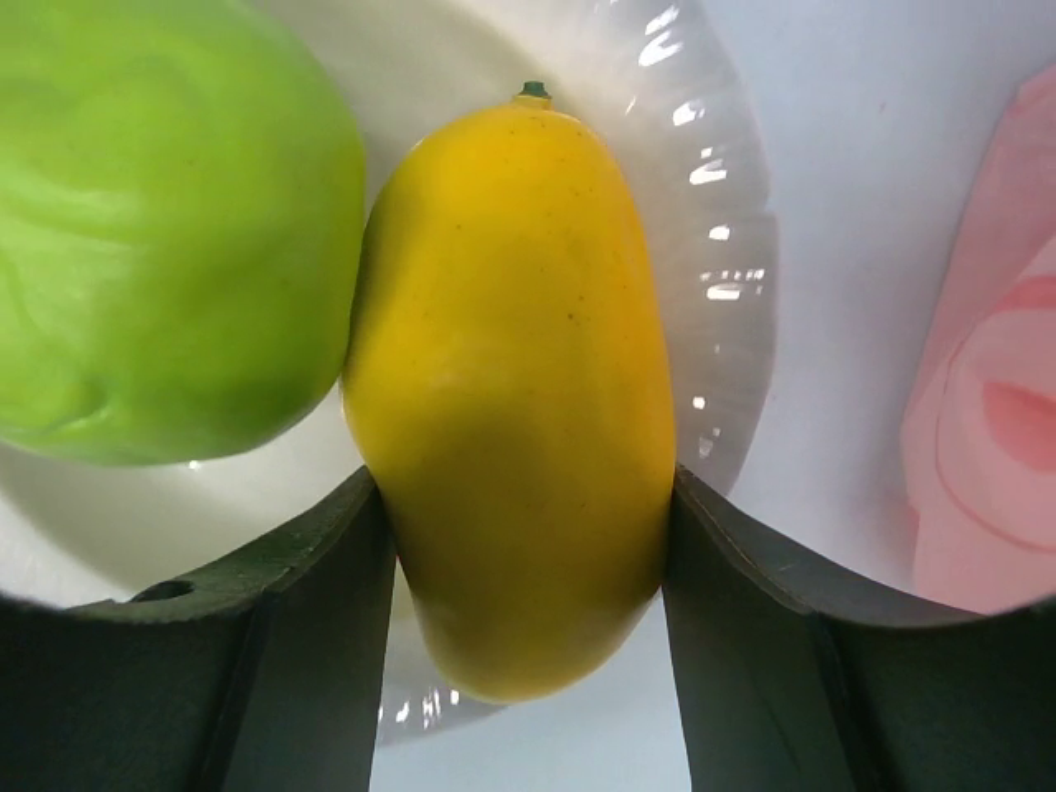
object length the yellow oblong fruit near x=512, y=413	0.11 metres
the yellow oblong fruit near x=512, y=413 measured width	0.06 metres
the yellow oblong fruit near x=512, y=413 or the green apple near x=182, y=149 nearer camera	the green apple
